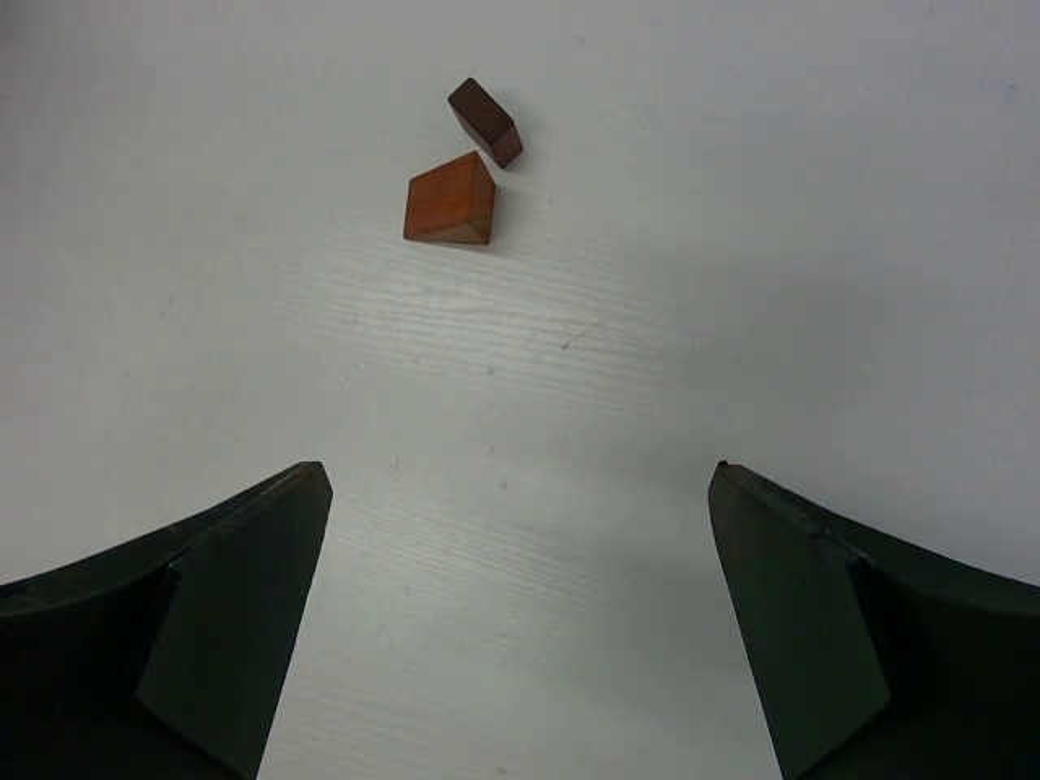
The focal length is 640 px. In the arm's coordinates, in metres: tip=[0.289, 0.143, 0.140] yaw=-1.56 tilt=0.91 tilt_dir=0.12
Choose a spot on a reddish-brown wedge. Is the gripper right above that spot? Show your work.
Reddish-brown wedge: pixel (450, 203)
Going straight down, the gripper lands at: (564, 448)
Offset right in the picture ≈ -0.044 m
Offset up in the picture ≈ 0.102 m
Picture right, in the arm's axes = (cos(yaw), sin(yaw)) = (cos(-1.56), sin(-1.56)) = (0.011, -1.000)
Picture up, in the arm's axes = (-sin(yaw), cos(yaw)) = (1.000, 0.011)
Move = offset right × picture right + offset up × picture up = -0.044 × (0.011, -1.000) + 0.102 × (1.000, 0.011) = (0.102, 0.045) m
New position = tip + move = (0.289, 0.143) + (0.102, 0.045) = (0.391, 0.188) m
Length of the move = √(0.102² + 0.045²) = 0.111 m
Lined up (within 0.02 m)? 0.111 ≥ 0.02, so no
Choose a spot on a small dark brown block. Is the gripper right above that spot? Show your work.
Small dark brown block: pixel (486, 122)
Going straight down, the gripper lands at: (564, 448)
Offset right in the picture ≈ -0.029 m
Offset up in the picture ≈ 0.136 m
Picture right, in the arm's axes = (cos(yaw), sin(yaw)) = (cos(-1.56), sin(-1.56)) = (0.011, -1.000)
Picture up, in the arm's axes = (-sin(yaw), cos(yaw)) = (1.000, 0.011)
Move = offset right × picture right + offset up × picture up = -0.029 × (0.011, -1.000) + 0.136 × (1.000, 0.011) = (0.136, 0.030) m
New position = tip + move = (0.289, 0.143) + (0.136, 0.030) = (0.425, 0.173) m
Length of the move = √(0.136² + 0.030²) = 0.139 m
Lined up (within 0.02 m)? 0.139 ≥ 0.02, so no
